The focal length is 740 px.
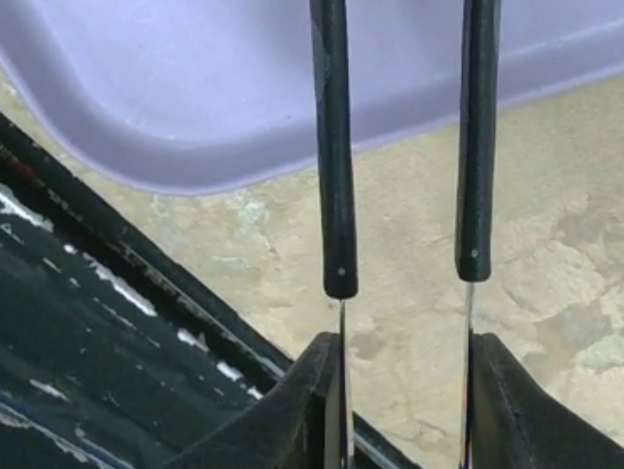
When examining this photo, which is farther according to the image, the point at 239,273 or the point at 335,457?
the point at 239,273

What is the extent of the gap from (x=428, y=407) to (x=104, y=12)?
0.577ft

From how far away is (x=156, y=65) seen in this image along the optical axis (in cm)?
18.4

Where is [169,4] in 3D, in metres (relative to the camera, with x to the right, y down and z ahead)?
(-0.031, -0.052, 0.175)

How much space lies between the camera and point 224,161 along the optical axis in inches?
7.68

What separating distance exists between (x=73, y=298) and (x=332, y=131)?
4.90 inches

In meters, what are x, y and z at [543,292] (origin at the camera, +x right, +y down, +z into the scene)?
(0.078, 0.019, 0.239)

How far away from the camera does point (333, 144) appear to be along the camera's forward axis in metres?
0.132

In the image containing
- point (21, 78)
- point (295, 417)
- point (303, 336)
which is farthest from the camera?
point (303, 336)

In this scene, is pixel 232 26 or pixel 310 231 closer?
pixel 232 26

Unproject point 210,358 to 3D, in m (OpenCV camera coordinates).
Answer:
(-0.032, 0.041, 0.246)

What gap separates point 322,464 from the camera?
0.095 metres

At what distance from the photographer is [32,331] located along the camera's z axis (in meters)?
0.232

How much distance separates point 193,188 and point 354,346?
0.291 feet

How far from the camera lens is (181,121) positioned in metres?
0.193

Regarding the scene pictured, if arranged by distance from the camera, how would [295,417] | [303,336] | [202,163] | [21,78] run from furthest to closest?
[303,336] > [202,163] > [21,78] > [295,417]

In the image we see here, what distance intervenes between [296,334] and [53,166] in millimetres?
90

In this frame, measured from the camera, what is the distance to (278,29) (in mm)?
179

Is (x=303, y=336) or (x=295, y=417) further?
(x=303, y=336)

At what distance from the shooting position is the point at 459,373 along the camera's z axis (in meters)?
0.262

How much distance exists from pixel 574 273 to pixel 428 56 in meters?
0.096

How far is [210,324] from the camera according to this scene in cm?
24.0

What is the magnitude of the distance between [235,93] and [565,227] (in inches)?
4.28
